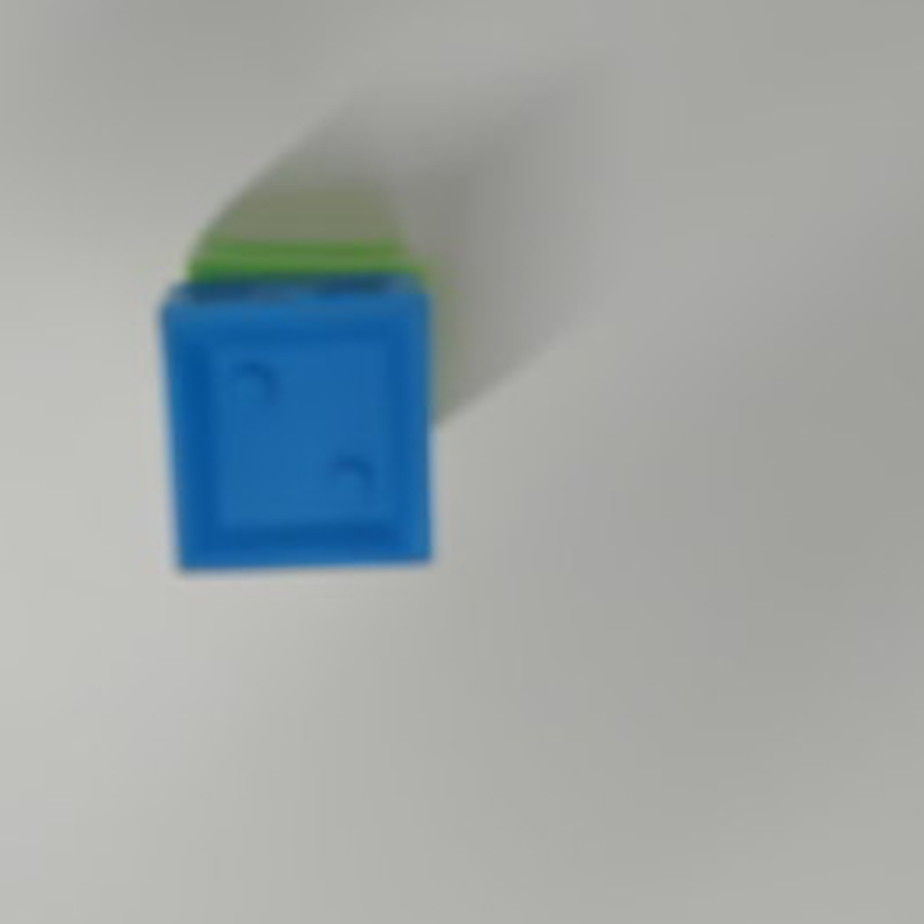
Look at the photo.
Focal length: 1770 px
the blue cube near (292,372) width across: 5.2 centimeters
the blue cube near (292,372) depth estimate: 35.5 centimeters
